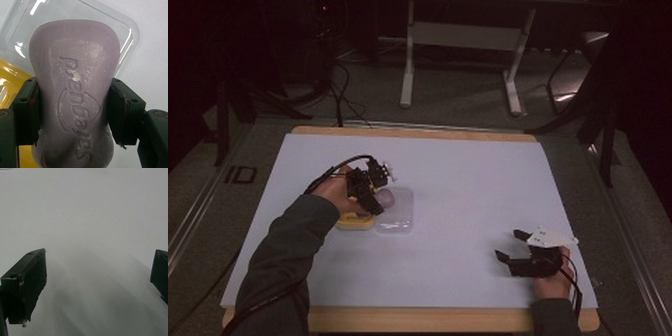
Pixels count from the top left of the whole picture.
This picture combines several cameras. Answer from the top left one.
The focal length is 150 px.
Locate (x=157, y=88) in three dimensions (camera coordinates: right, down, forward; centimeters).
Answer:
(8.0, 0.5, 18.2)

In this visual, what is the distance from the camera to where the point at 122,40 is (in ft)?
0.573

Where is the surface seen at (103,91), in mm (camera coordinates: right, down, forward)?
(9, 4, 78)

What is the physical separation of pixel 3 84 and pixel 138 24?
0.526ft

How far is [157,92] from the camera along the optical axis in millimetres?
183

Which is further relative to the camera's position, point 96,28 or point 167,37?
point 167,37

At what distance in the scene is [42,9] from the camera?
0.531 ft

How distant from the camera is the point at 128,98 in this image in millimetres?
74

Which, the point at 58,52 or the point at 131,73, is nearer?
the point at 58,52

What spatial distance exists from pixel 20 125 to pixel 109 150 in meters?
0.048

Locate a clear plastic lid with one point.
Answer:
(57, 17)

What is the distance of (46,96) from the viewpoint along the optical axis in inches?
2.90

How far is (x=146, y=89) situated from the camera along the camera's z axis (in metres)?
0.181

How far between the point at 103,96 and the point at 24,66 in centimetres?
11.6

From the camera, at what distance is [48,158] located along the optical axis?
7.4cm

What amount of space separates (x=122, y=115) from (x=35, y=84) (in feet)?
0.158

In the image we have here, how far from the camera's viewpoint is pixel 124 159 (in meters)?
0.183

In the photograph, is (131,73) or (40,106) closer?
(40,106)
